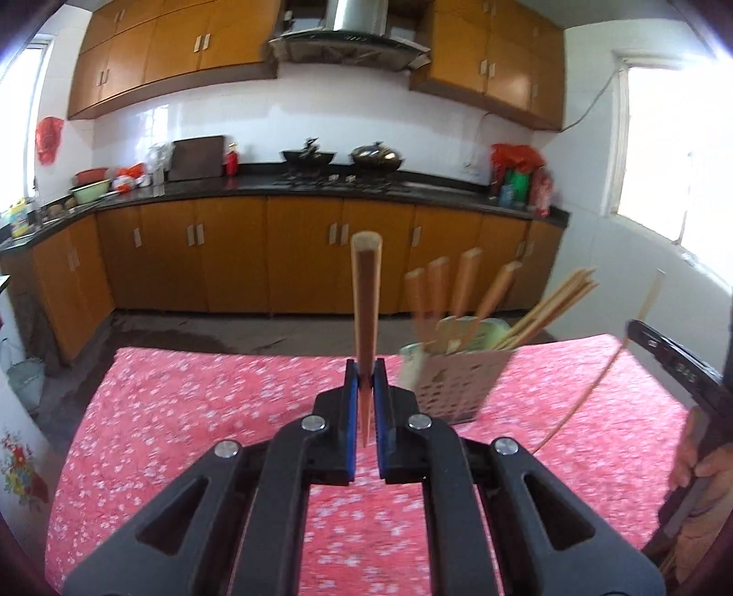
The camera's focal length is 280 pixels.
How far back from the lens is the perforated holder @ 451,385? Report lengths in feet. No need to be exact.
1

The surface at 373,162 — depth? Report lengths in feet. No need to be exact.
5

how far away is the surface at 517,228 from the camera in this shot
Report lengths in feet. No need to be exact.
5

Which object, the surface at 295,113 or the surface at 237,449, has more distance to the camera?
surface at 295,113

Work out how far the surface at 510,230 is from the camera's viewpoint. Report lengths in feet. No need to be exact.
5

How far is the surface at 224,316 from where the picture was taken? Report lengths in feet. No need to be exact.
5

